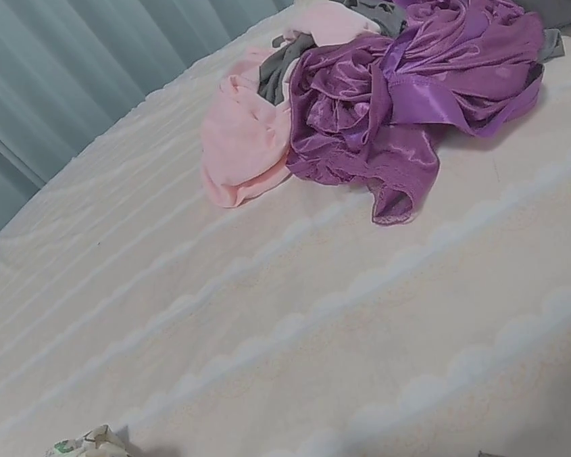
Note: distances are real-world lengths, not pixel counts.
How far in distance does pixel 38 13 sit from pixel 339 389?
1588mm

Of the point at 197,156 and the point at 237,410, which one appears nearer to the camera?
the point at 237,410

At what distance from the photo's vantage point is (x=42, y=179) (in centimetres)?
140.4

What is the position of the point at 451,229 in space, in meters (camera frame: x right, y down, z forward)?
(0.104, -0.002, 0.207)

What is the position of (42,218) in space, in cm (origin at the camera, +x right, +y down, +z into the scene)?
(-63.2, -4.6, 82.0)

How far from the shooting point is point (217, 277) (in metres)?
0.28

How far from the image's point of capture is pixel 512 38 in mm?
250

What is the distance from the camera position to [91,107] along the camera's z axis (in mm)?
1322

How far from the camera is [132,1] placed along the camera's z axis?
1154 mm

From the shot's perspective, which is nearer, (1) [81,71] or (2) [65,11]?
(2) [65,11]

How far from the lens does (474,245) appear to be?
7.53 inches

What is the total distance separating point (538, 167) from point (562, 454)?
17.9 centimetres

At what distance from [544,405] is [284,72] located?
1.099ft

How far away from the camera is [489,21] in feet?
0.85

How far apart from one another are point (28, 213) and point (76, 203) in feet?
1.66

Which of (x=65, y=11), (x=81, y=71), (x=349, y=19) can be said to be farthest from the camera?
(x=81, y=71)

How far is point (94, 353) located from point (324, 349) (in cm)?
24.2

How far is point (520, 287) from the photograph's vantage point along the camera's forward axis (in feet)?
0.53

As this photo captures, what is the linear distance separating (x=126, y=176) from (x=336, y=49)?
0.46 meters

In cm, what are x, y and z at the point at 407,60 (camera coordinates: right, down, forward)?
(9.8, -14.1, 27.3)

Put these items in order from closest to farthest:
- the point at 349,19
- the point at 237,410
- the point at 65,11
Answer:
the point at 237,410 → the point at 349,19 → the point at 65,11

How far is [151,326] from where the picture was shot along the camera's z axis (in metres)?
0.28

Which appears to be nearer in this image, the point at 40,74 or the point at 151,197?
the point at 151,197
